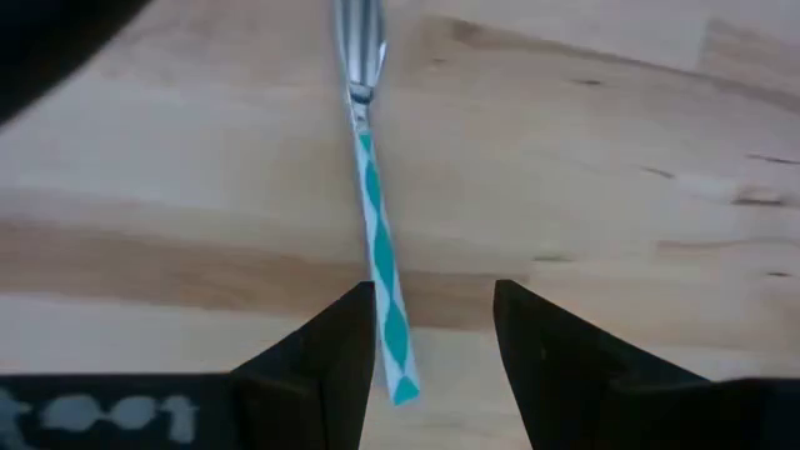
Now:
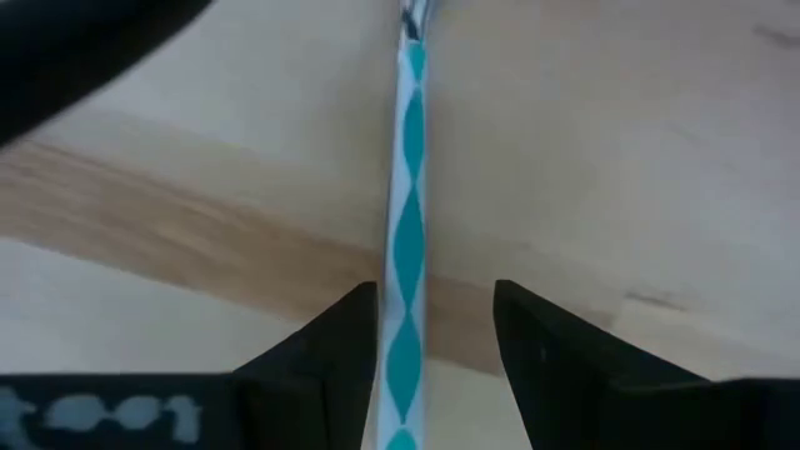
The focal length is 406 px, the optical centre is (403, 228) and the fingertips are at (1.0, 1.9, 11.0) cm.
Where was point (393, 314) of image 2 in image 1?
[381, 299]
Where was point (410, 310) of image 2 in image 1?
[392, 296]
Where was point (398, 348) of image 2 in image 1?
[389, 320]
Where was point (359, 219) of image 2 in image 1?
[340, 243]
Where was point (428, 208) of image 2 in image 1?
[391, 225]
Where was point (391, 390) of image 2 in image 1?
[390, 350]
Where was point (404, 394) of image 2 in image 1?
[399, 353]
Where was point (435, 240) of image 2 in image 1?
[400, 246]
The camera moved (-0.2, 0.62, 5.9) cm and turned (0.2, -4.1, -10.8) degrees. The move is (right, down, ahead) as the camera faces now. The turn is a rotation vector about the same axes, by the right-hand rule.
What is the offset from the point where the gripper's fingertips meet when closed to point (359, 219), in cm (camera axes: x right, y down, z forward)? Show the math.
In image 1: (340, 243)
Lens distortion: small
Without the rotation = (340, 243) rotated by (-0.2, 4.1, 10.8) degrees = (367, 235)
Parallax in y = 235 - 219 = 16 px
Pixels from centre = 235 - 228 = 7 px
Depth = (focal length * move down - pixels from centre * move ahead) / parallax = (406 * 0.62 - 7 * 5.9) / 16 = (251.72 - 41.3) / 16 = 210.42 / 16 = 13.2 cm
Right of the camera = (x - centre x) * depth / focal length = (359 - 403) * 13.2 / 406 = -1.4 cm
Down from the camera = (y - centre y) * depth / focal length = (219 - 228) * 13.2 / 406 = -0.3 cm
Offset = (right, down, depth) - fingertips = (-1.4, -0.3, 13.2) - (1.0, 1.9, 11.0) = (-2.4, -2.2, 2.2) cm
Between the fingers? no
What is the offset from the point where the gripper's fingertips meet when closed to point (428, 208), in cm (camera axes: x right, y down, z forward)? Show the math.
In image 1: (391, 225)
Lens distortion: small
Without the rotation = (391, 225) rotated by (-0.2, 4.1, 10.8) degrees = (421, 227)
Parallax in y = 227 - 208 = 19 px
Pixels from centre = 227 - 228 = -1 px
Depth = (focal length * move down - pixels from centre * move ahead) / parallax = (406 * 0.62 - (-1) * 5.9) / 19 = (251.72 - (-5.9)) / 19 = 257.62 / 19 = 13.6 cm
Right of the camera = (x - centre x) * depth / focal length = (428 - 403) * 13.6 / 406 = 0.8 cm
Down from the camera = (y - centre y) * depth / focal length = (208 - 228) * 13.6 / 406 = -0.7 cm
Offset = (right, down, depth) - fingertips = (0.8, -0.7, 13.6) - (1.0, 1.9, 11.0) = (-0.2, -2.6, 2.6) cm
Between the fingers? no
